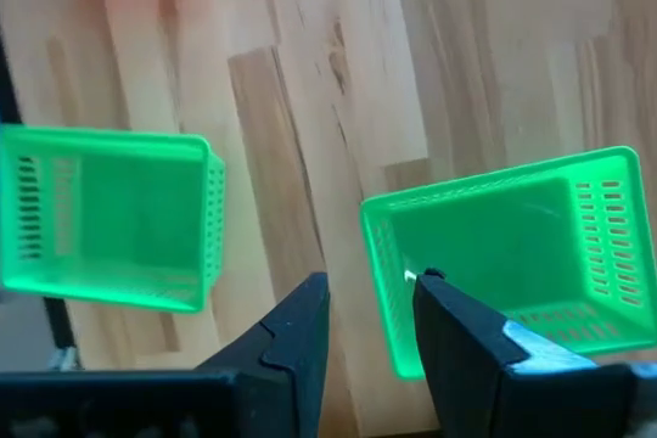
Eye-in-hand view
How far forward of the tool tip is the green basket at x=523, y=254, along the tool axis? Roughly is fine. 6 in
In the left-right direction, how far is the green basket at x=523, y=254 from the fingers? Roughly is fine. 5 in right
